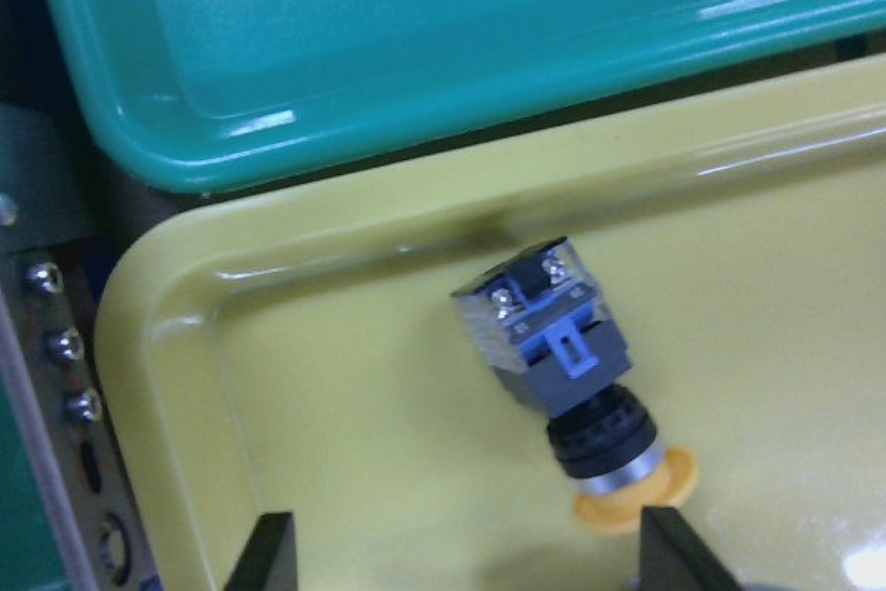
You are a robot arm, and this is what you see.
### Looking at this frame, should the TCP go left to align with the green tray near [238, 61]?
yes

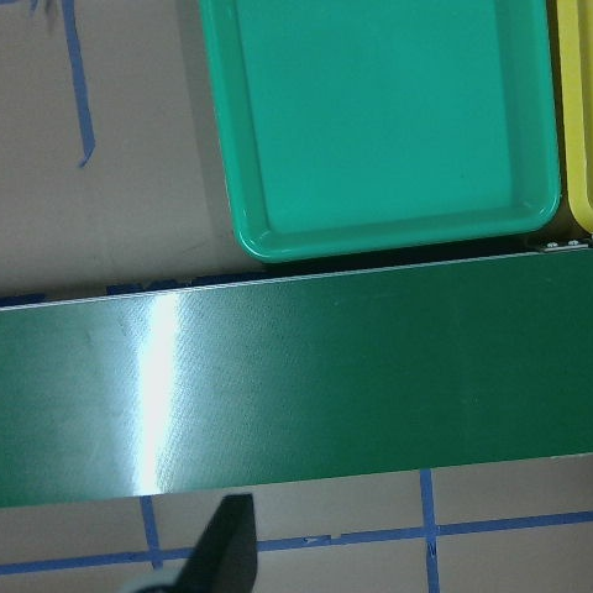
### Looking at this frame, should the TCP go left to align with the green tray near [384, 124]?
yes

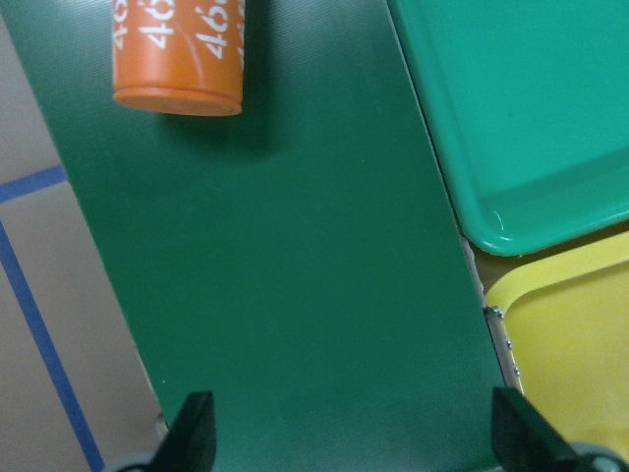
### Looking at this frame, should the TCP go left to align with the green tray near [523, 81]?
no

